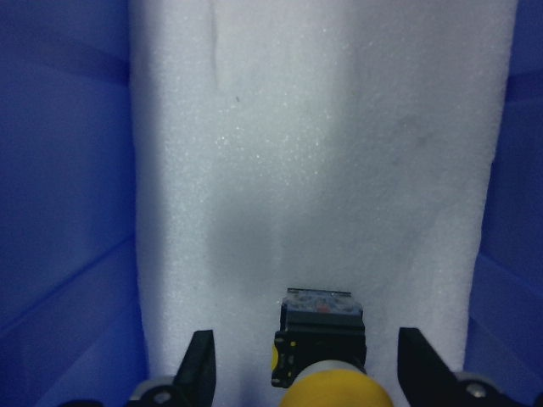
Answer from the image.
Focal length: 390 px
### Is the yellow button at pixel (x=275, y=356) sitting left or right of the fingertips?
left

